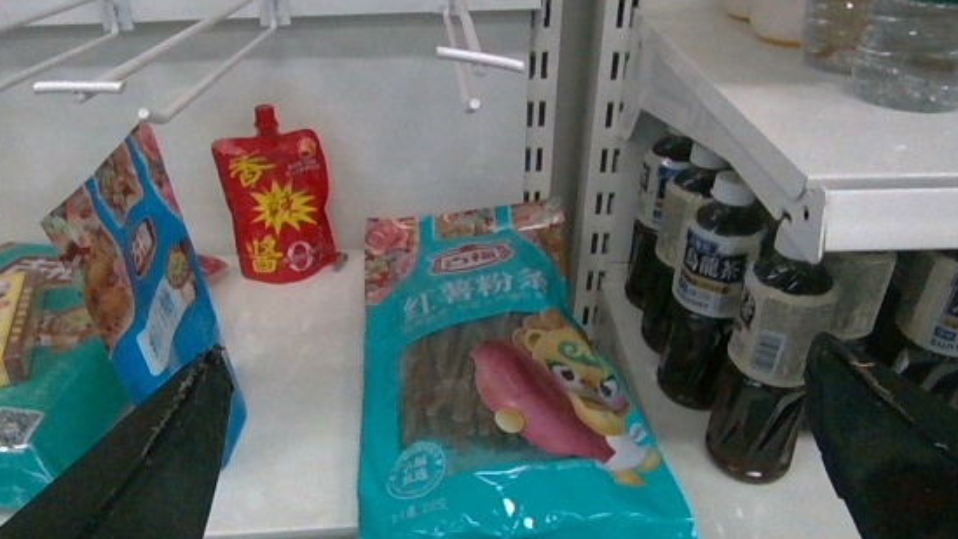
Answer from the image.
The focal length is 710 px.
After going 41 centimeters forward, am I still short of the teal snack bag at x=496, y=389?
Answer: No.
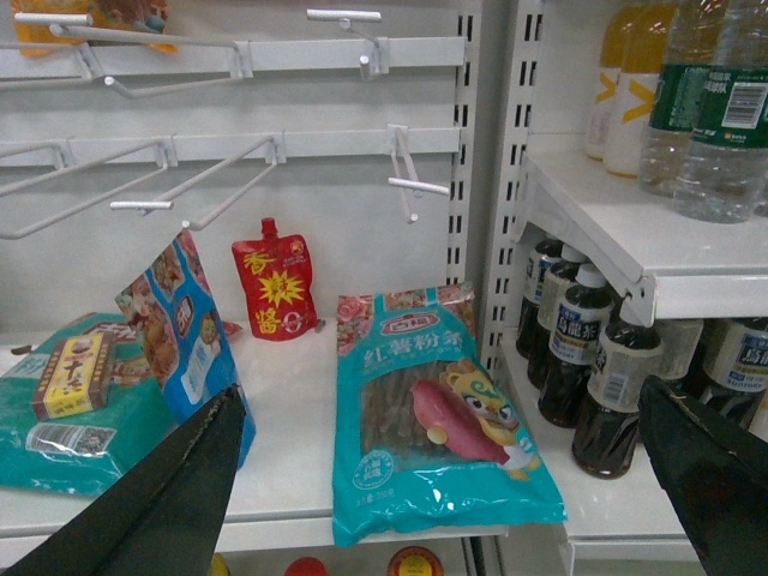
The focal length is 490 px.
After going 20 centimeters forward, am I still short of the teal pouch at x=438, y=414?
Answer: Yes.
